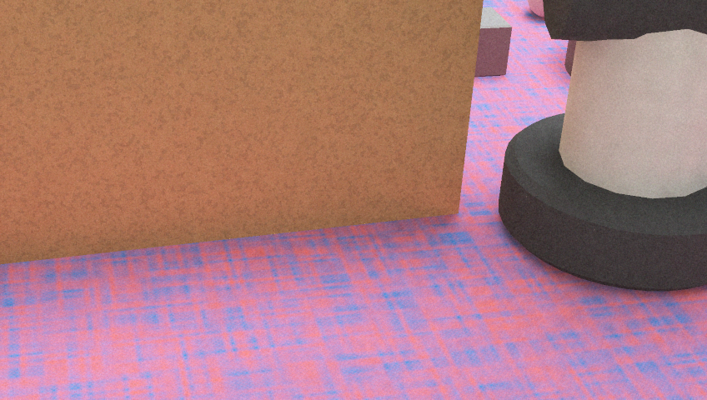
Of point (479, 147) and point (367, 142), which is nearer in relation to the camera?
point (367, 142)

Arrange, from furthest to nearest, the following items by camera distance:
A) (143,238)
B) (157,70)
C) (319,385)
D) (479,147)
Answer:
(479,147)
(143,238)
(157,70)
(319,385)

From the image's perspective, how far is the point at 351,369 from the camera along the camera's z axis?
0.451 m

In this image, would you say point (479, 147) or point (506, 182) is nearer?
point (506, 182)

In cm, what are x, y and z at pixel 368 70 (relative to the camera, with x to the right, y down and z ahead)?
(0.6, -5.7, 50.9)

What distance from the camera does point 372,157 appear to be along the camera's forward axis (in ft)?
1.745

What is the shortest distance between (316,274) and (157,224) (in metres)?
0.074

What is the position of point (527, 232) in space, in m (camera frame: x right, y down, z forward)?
(0.078, 0.014, 0.527)

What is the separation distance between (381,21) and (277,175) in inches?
3.26

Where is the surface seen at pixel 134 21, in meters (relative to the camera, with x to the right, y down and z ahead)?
(-0.087, -0.071, 0.466)

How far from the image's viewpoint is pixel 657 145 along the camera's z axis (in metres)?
0.501

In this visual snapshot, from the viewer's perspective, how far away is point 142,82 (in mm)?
480

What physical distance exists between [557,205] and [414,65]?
3.45 inches

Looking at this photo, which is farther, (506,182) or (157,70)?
(506,182)

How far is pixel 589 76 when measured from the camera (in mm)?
507

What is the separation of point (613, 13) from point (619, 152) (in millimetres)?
69

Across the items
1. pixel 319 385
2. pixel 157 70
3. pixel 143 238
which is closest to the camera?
pixel 319 385

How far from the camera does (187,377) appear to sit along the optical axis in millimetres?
441

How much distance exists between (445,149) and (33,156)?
185 millimetres

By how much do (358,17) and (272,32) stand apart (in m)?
0.038

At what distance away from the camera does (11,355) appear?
0.447 m

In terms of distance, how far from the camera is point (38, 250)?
1.651 ft

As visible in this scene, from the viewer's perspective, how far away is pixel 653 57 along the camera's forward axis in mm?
483
